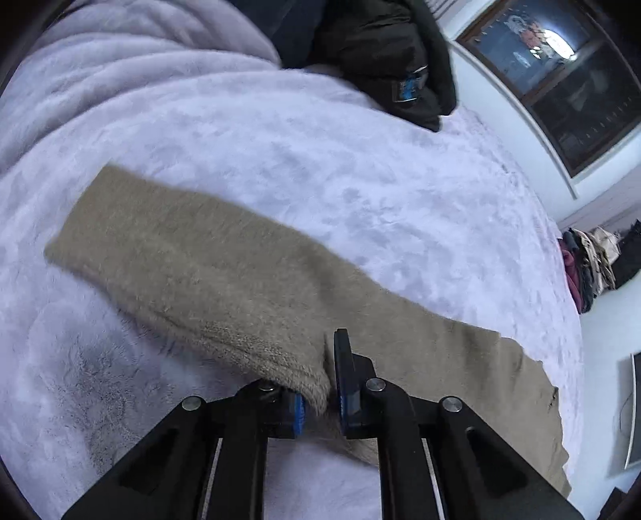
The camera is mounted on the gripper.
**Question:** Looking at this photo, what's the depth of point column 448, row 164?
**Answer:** 34 cm.

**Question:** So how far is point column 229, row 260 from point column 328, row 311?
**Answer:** 7 cm.

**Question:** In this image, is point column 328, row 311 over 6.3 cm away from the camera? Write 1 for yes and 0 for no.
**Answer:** 1

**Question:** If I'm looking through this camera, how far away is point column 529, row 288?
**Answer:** 34 cm.

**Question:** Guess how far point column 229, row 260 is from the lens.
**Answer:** 13 cm.

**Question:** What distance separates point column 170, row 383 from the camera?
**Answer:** 10 cm.

